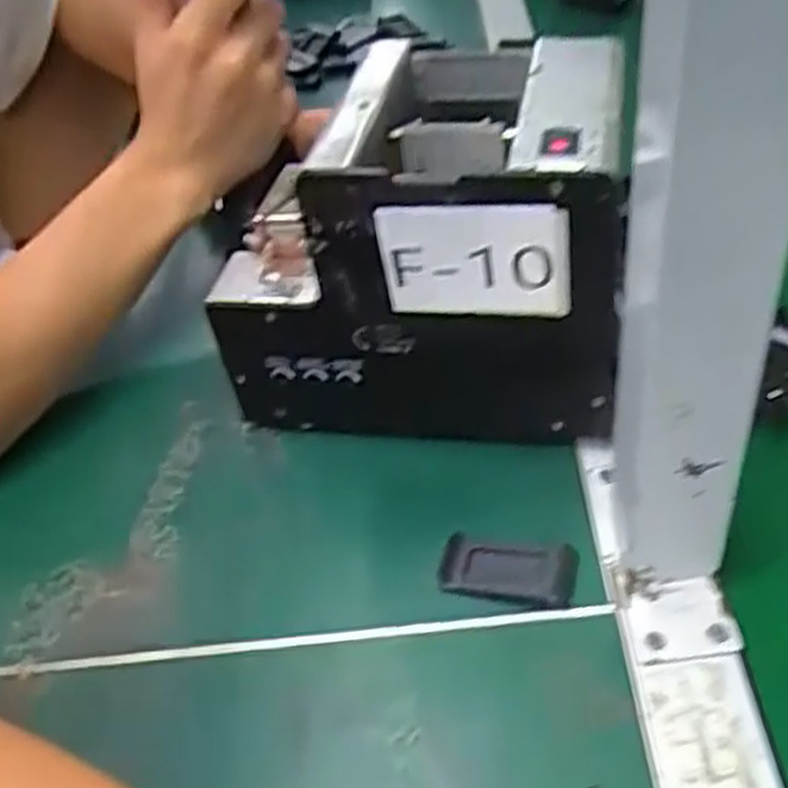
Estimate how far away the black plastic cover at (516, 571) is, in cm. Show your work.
Edges: (439, 564), (576, 578)
Physical size ≈ 5.8 cm
Size in pixels = √((576 − 439)² + (578 − 564)²) = 138 px
Focal length ≈ 890 px
Depth = focal length × physical size ÷ size in pixels = 890 × 5.8 ÷ 138 = 37.4 cm
